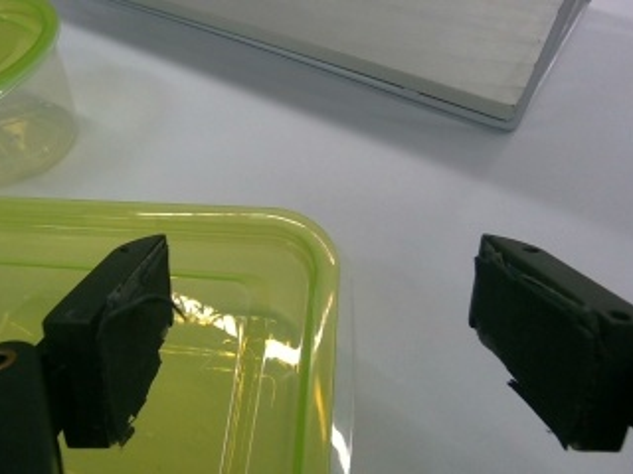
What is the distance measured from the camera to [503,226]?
201 mm

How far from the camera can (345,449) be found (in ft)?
0.482

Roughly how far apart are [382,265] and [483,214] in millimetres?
56

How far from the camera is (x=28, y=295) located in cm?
18.1

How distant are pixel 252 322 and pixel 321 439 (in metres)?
0.052

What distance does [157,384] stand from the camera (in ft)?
0.524

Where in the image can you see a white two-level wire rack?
[400, 40]

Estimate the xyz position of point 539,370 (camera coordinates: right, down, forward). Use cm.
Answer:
(3.9, 2.4, 7.9)

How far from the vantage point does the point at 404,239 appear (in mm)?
197

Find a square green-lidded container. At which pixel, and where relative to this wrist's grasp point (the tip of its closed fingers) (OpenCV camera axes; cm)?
[244, 297], offset (-3.1, 1.9, 6.8)

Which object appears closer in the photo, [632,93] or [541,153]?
[541,153]

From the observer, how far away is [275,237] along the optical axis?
0.195 meters

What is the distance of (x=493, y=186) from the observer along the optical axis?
8.47 inches

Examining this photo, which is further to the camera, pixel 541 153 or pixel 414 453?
pixel 541 153

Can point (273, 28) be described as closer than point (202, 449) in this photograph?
No

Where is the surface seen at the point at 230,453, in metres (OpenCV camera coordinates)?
(-0.030, 0.075, 0.147)

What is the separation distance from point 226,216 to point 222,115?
0.280 feet

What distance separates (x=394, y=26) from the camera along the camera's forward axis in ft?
0.905
